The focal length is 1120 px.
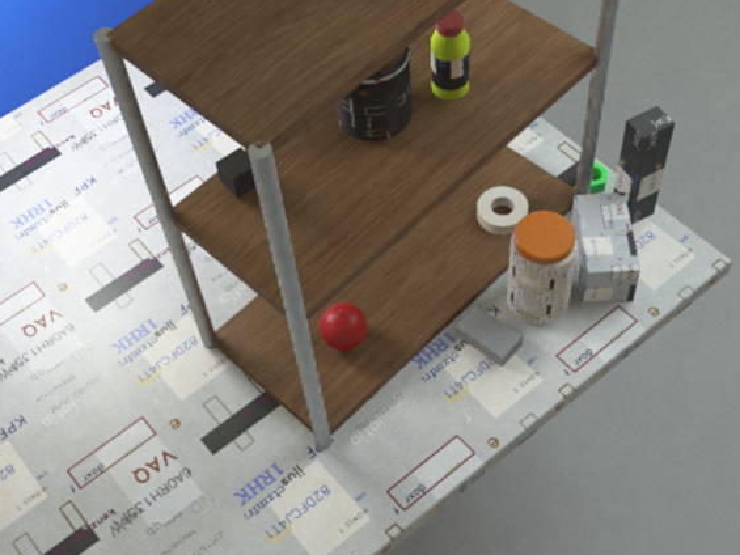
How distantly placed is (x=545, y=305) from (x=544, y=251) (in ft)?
0.324

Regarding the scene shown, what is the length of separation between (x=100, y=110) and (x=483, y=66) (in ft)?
2.220

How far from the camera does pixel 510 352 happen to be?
1411mm

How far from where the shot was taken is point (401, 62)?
47.06 inches

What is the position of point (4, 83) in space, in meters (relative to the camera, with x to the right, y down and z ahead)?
(-0.557, -0.297, 1.686)

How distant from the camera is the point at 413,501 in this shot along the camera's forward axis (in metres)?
1.324

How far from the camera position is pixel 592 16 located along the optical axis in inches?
104.62

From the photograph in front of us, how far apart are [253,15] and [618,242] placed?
61.8 centimetres

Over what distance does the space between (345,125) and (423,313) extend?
0.999 feet

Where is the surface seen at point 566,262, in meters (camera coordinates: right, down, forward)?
(0.235, -0.018, 1.349)

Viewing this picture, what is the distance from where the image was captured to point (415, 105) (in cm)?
130.2

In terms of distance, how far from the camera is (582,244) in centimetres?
143.5

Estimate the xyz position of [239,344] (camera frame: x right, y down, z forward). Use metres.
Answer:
(-0.169, 0.087, 1.444)

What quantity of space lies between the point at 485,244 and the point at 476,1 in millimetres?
320

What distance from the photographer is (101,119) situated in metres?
1.709

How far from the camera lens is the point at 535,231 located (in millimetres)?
1355

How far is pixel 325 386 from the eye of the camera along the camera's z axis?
55.15 inches
